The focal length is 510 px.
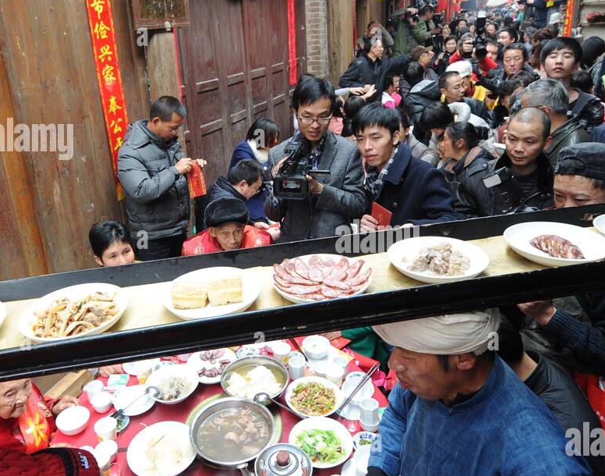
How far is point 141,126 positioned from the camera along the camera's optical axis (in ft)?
18.8

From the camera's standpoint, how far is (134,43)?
20.4 feet

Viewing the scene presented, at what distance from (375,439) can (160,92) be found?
16.6ft

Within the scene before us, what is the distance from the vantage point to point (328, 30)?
40.4 feet

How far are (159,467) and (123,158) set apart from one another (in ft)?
11.6

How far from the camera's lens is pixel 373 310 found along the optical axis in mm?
1621

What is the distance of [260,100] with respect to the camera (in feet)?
34.3

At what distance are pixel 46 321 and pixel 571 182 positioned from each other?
2.89 metres

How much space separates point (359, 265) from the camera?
192 centimetres

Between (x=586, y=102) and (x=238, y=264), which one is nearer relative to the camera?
(x=238, y=264)

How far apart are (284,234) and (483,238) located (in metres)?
3.31

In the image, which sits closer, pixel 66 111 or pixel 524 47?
pixel 66 111

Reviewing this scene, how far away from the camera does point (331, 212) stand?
16.1 ft

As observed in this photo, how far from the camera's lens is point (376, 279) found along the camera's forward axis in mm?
1867

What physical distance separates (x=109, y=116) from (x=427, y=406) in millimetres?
4902

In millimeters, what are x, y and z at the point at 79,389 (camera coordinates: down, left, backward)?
(1369, 1947, -4776)

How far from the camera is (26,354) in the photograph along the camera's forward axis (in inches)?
63.7

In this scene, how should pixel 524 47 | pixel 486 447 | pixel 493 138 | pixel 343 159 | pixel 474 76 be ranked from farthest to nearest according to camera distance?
pixel 474 76
pixel 524 47
pixel 493 138
pixel 343 159
pixel 486 447

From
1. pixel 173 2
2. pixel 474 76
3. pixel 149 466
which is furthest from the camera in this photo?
pixel 474 76

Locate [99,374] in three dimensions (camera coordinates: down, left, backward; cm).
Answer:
(103, 147, -395)

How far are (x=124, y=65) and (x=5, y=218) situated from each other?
2.20m

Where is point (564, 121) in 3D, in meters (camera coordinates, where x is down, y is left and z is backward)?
(-1.18, -2.64, -4.89)
